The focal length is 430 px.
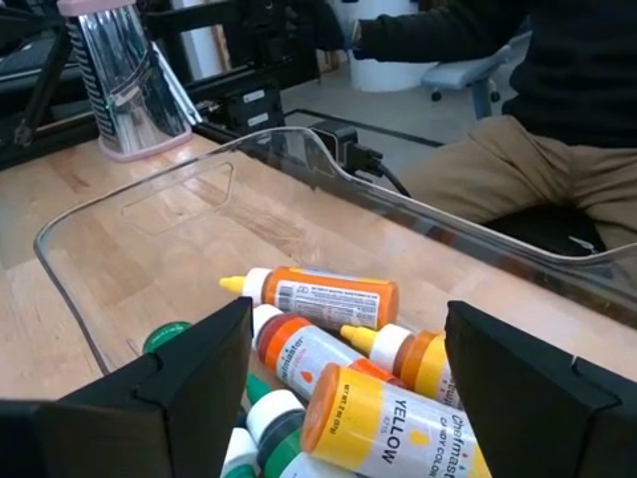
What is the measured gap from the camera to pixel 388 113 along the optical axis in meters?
3.057

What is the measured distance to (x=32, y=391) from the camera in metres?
0.274

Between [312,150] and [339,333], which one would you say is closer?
[339,333]

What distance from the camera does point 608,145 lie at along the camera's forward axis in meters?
0.699

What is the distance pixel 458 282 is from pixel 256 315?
0.148 m

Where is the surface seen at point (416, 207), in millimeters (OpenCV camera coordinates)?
(88, -28, 391)

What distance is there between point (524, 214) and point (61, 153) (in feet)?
2.688

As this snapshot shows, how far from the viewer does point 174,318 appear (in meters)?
0.316

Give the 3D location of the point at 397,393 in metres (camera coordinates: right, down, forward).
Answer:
(0.035, 0.069, 0.191)

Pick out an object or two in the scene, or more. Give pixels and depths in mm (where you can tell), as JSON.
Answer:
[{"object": "green cap", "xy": [165, 336]}, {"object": "yellow bottle", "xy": [376, 418], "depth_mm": 181}, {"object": "bin", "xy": [143, 199], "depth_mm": 484}, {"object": "orange bottle", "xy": [323, 295], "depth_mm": 268}]

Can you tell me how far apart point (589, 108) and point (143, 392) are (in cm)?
81.4

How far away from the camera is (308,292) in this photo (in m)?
0.272

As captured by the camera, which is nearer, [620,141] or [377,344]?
[377,344]

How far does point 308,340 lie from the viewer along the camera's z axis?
0.793ft

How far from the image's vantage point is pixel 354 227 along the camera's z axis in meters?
0.388

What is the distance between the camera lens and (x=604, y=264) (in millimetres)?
299

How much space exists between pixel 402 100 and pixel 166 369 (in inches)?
134.94

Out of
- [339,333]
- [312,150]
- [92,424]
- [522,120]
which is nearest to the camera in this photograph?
[92,424]
